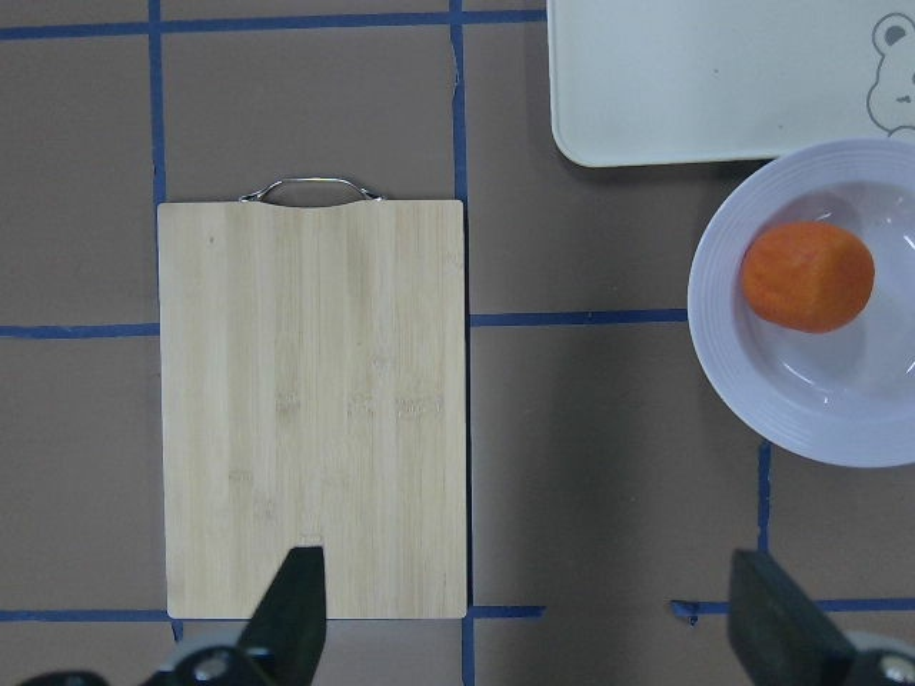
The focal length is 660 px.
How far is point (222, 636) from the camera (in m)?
0.538
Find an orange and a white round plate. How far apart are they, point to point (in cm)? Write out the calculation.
Orange: at (805, 270), depth ≈ 44.4 cm
White round plate: at (831, 396), depth ≈ 51.6 cm
Offset across the image ≈ 10.7 cm
Depth offset = 51.6 − 44.4 = 7.2 cm
Total distance = √(offset across the image² + depth offset²) = √(10.7² + 7.2²) = 12.9 cm
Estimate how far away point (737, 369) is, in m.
0.489
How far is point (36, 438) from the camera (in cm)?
54.4
